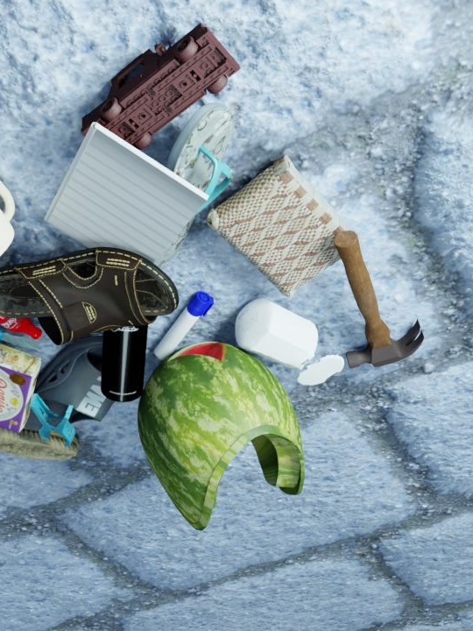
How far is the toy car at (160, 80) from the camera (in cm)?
84.8
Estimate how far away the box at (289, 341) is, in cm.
114.7
